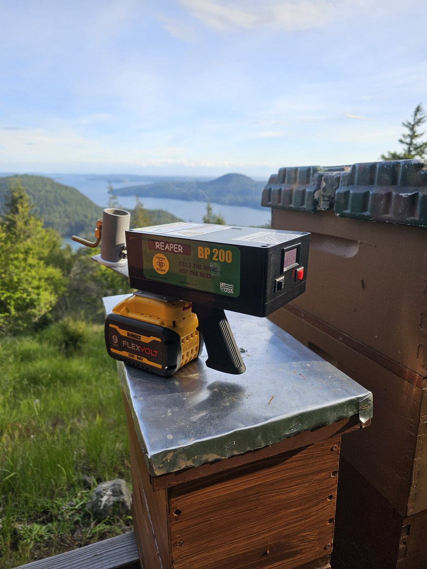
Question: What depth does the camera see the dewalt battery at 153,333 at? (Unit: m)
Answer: I'd say 0.591 m.

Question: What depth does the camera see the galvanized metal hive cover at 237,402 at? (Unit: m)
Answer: I'd say 0.550 m.

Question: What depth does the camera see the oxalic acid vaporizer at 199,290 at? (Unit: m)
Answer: I'd say 0.567 m.

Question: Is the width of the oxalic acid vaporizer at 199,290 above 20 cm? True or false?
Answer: true

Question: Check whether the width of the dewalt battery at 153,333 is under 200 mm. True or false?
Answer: true

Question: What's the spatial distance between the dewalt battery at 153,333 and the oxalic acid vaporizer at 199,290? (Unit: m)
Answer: It's about 0.087 m.

